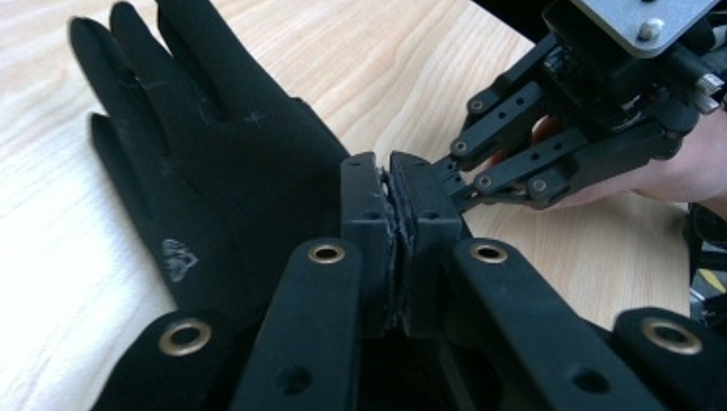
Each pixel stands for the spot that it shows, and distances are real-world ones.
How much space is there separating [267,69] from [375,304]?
19.4cm

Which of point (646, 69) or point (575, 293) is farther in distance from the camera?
point (575, 293)

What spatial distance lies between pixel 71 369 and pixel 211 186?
0.08 metres

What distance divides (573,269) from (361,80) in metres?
0.17

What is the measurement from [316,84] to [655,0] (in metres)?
0.17

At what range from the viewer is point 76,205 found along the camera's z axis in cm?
16.8

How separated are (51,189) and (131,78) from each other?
0.192 ft

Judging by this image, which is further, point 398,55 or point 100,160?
point 398,55

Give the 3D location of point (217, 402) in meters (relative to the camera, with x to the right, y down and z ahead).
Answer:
(-0.018, 0.024, 0.052)

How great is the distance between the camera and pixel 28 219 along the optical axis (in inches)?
6.26

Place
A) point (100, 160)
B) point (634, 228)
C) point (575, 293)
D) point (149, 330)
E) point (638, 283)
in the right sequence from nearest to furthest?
point (149, 330), point (100, 160), point (575, 293), point (638, 283), point (634, 228)

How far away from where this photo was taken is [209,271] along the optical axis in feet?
0.53

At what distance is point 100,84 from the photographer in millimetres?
183

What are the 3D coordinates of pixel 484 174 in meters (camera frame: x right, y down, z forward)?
(0.053, -0.014, 0.187)

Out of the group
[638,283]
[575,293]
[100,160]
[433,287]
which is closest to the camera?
[433,287]

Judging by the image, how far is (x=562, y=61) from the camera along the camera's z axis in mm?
185

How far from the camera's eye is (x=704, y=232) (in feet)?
0.94

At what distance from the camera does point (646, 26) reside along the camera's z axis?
0.427 feet

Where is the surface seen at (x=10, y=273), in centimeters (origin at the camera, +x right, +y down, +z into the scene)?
(-12.6, 2.4, 14.8)

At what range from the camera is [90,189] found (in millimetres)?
173

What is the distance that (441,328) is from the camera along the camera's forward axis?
0.281 ft

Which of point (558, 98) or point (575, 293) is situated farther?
point (575, 293)
